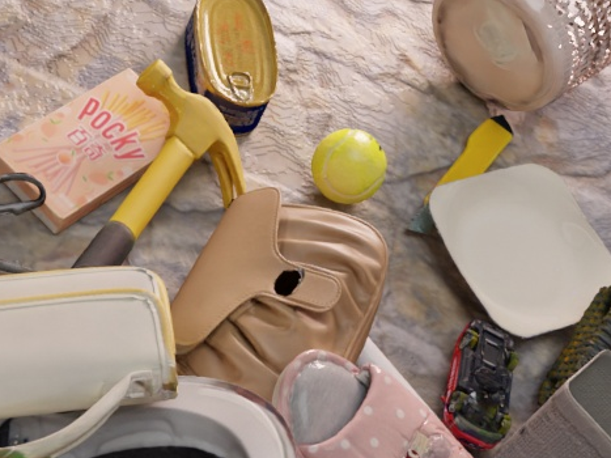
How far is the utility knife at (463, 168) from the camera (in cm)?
111.5
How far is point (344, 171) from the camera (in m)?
1.01
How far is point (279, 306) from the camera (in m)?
0.86
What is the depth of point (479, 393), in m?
0.95
